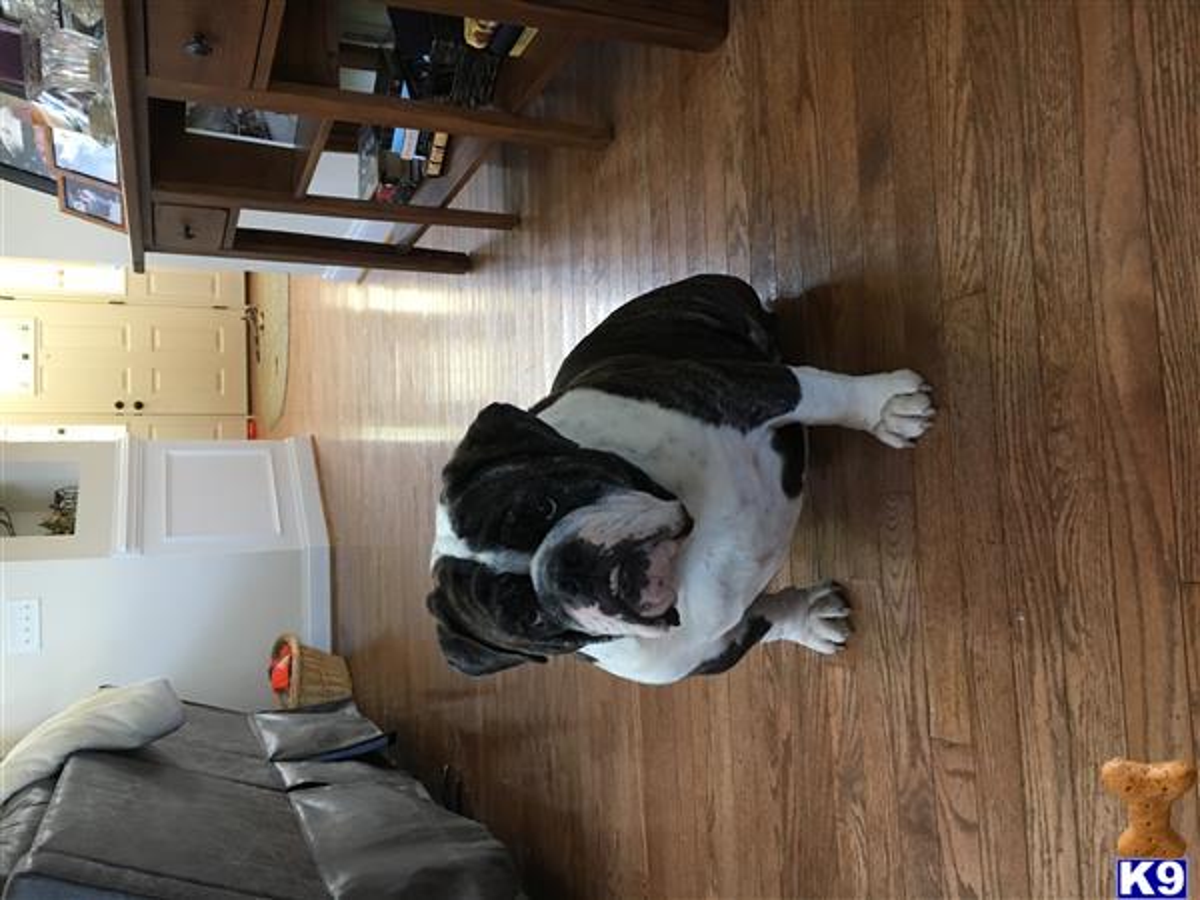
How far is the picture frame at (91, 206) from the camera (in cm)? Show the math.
Opposite edges: (56, 188), (124, 211)
Physical size ≈ 16.9 cm
Size in pixels = √((124 - 56)² + (211 - 188)²) = 72 px
Focal length ≈ 970 px
Depth = focal length × physical size / size in pixels = 970 × 16.9 / 72 = 227.7 cm
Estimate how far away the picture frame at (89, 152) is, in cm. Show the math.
Opposite edges: (52, 147), (118, 165)
Physical size ≈ 14.9 cm
Size in pixels = √((118 - 52)² + (165 - 147)²) = 68 px
Depth = focal length × physical size / size in pixels = 970 × 14.9 / 68 = 212.5 cm
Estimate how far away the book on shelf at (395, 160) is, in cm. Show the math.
Opposite edges: (391, 128), (391, 202)
Physical size ≈ 21.3 cm
Size in pixels = 202 - 128 = 74 px
Depth = focal length × physical size / size in pixels = 970 × 21.3 / 74 = 279.2 cm
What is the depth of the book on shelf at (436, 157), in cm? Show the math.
Opposite edges: (441, 132), (432, 178)
Physical size ≈ 12.8 cm
Size in pixels = √((441 - 432)² + (178 - 132)²) = 47 px
Depth = focal length × physical size / size in pixels = 970 × 12.8 / 47 = 264.2 cm
